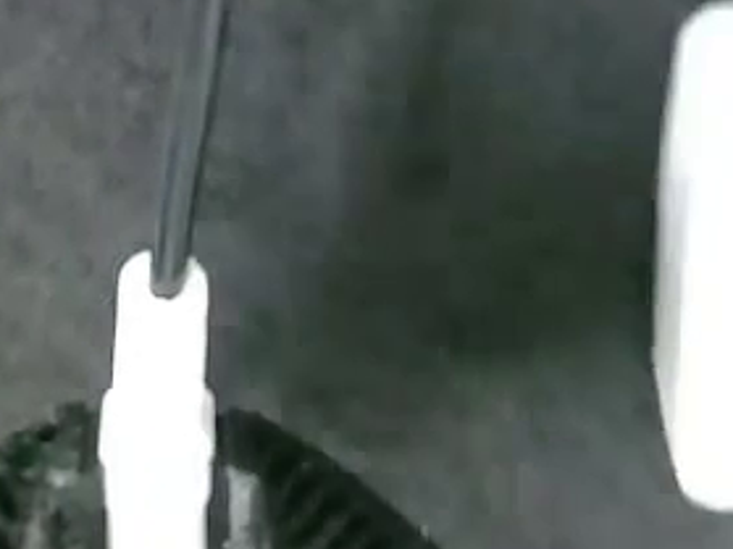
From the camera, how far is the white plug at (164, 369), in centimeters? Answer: Estimated at 11.9 centimeters.
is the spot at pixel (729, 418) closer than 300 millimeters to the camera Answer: yes
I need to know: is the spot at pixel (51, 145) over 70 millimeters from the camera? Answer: yes
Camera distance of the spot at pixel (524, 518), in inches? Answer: It's 6.6 inches away.
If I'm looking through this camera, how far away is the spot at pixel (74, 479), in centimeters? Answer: The spot at pixel (74, 479) sits about 11.7 centimeters away.
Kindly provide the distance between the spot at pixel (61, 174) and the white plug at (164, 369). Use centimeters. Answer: The distance is about 2.8 centimeters.
